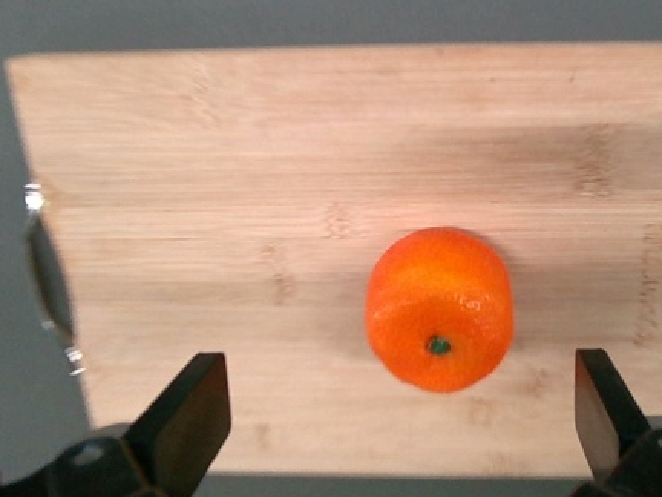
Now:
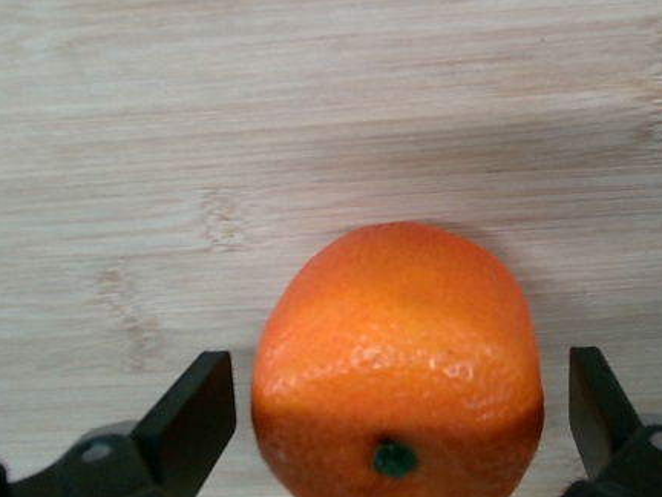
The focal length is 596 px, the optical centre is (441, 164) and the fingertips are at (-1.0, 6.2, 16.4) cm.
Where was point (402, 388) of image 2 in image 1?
[445, 311]
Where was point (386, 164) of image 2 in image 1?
[434, 195]
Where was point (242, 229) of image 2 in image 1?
[349, 226]
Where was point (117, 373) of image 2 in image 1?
[266, 305]
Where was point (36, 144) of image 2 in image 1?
[236, 173]
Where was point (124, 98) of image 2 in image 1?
[290, 151]
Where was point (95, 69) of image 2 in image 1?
[276, 135]
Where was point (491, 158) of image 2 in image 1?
[493, 195]
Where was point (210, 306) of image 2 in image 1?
[326, 269]
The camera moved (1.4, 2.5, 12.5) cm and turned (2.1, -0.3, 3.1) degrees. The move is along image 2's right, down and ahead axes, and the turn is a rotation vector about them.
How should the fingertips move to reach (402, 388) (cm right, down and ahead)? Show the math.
In image 1: (445, 311)
Lens distortion: small
Without the rotation = (445, 311) rotated by (-2.1, 0.3, -3.1) degrees = (457, 334)
Parallax in x = 457 - 402 = 55 px
Pixels from centre = 457 - 441 = 16 px
Depth = (focal length * move right - pixels from centre * move ahead) / parallax = (596 * 1.4 - 16 * 12.5) / 55 = (834.4 - 200) / 55 = 634.4 / 55 = 11.5 cm
Right of the camera = (x - centre x) * depth / focal length = (402 - 441) * 11.5 / 596 = -0.8 cm
Down from the camera = (y - centre y) * depth / focal length = (388 - 164) * 11.5 / 596 = 4.3 cm
Offset = (right, down, depth) - fingertips = (-0.8, 4.3, 11.5) - (-1.0, 6.2, 16.4) = (0.2, -1.9, -4.9) cm
Between the fingers? no
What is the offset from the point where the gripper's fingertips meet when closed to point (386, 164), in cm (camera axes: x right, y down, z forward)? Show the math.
In image 1: (434, 195)
Lens distortion: small
Without the rotation = (434, 195) rotated by (-2.1, 0.3, -3.1) degrees = (439, 217)
Parallax in x = 439 - 386 = 53 px
Pixels from centre = 439 - 441 = -2 px
Depth = (focal length * move right - pixels from centre * move ahead) / parallax = (596 * 1.4 - (-2) * 12.5) / 53 = (834.4 - (-25)) / 53 = 859.4 / 53 = 16.2 cm
Right of the camera = (x - centre x) * depth / focal length = (386 - 441) * 16.2 / 596 = -1.5 cm
Down from the camera = (y - centre y) * depth / focal length = (164 - 164) * 16.2 / 596 = 0.0 cm
Offset = (right, down, depth) - fingertips = (-1.5, 0.0, 16.2) - (-1.0, 6.2, 16.4) = (-0.5, -6.2, -0.2) cm
Between the fingers? no
